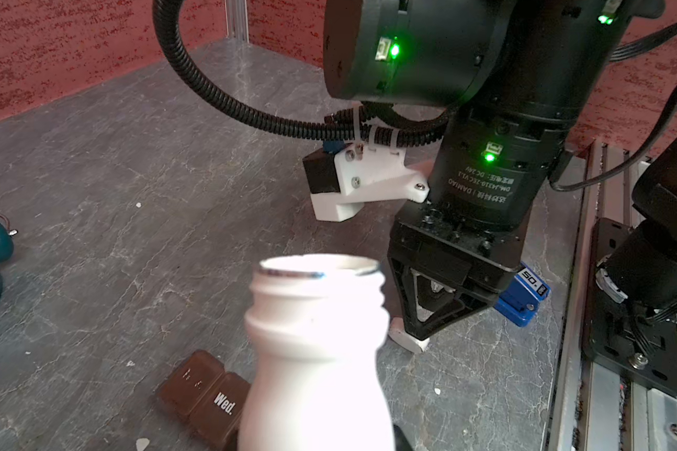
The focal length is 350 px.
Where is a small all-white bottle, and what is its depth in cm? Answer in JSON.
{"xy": [316, 369], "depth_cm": 6.4}
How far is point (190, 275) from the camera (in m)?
0.335
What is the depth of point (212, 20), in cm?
74.5
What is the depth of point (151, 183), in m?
0.420
